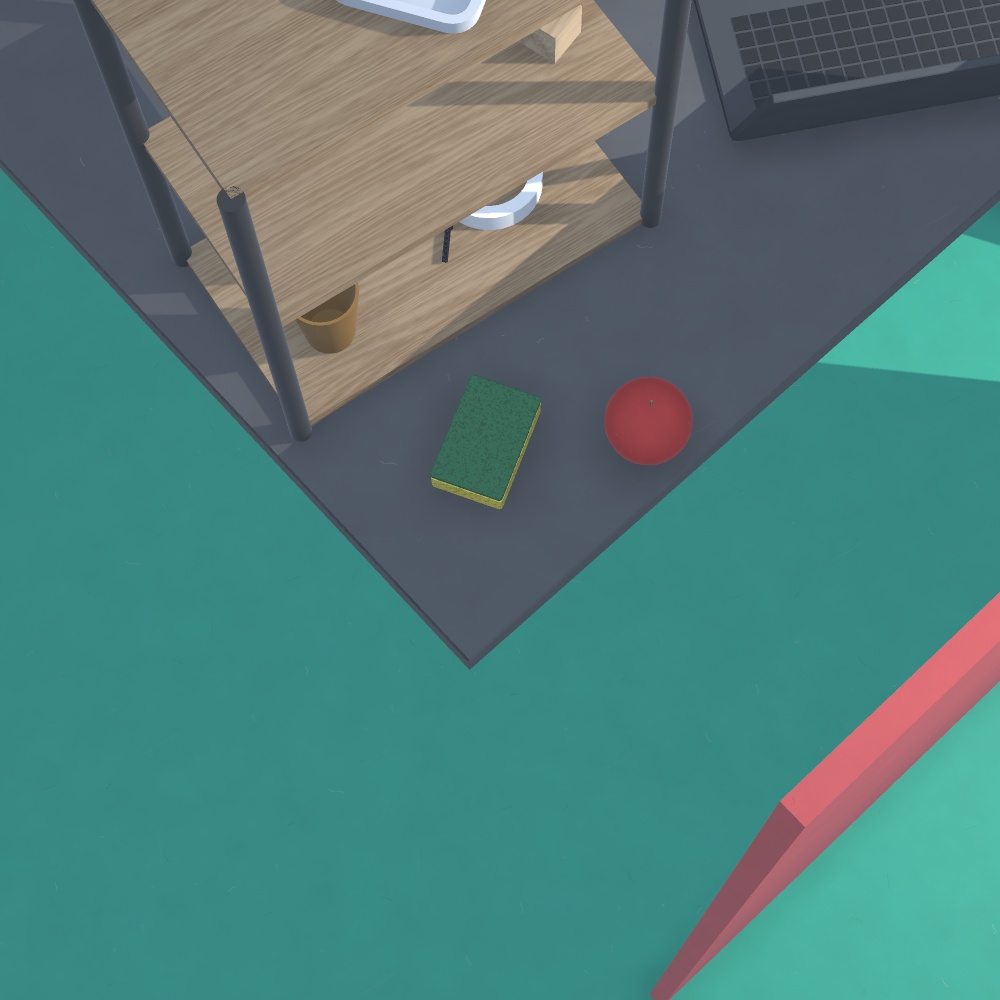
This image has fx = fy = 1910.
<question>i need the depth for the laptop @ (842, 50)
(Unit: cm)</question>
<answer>The laptop @ (842, 50) sits about 186 cm away.</answer>
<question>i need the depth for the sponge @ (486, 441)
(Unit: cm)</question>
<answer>The sponge @ (486, 441) sits about 172 cm away.</answer>
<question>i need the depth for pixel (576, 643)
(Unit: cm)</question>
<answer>Pixel (576, 643) sits about 236 cm away.</answer>
